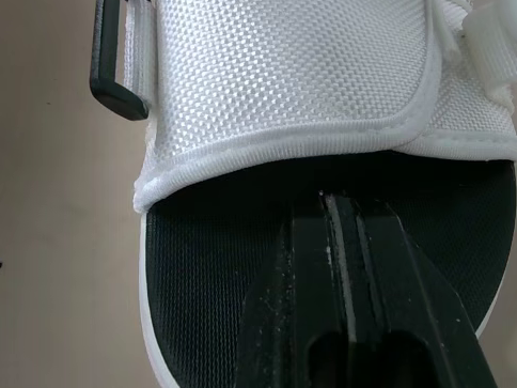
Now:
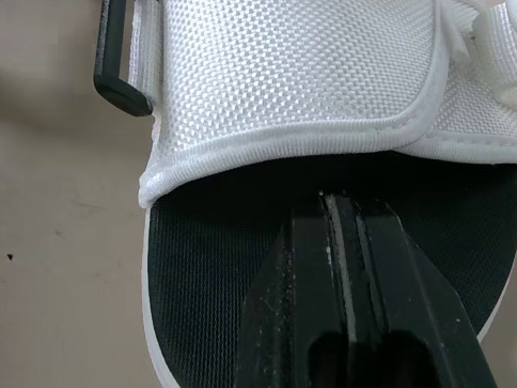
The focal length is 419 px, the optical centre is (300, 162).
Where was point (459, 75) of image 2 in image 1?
[452, 73]
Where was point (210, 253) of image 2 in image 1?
[205, 257]
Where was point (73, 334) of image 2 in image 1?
[67, 342]
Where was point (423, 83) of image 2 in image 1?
[414, 83]
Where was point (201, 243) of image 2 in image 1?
[195, 247]
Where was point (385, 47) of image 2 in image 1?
[376, 47]
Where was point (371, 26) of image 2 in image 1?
[361, 26]
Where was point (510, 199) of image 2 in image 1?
[500, 195]
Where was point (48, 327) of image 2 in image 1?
[41, 336]
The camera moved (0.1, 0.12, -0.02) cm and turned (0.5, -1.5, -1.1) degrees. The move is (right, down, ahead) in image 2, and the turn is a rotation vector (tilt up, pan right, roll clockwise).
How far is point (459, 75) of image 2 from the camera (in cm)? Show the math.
Same point in image 1: (452, 73)
Lens distortion: small
Without the rotation = (452, 73) rotated by (-0.5, 1.5, 1.1) degrees = (466, 79)
Shift in x = 466 - 459 = 7 px, too small to triangulate
Depth by eye ≈ 11.8 cm
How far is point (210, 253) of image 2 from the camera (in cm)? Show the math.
Same point in image 1: (205, 257)
Lens distortion: small
Without the rotation = (205, 257) rotated by (-0.5, 1.5, 1.1) degrees = (214, 259)
Shift in y = 259 - 253 = 6 px, too small to triangulate
Depth by eye ≈ 9.7 cm
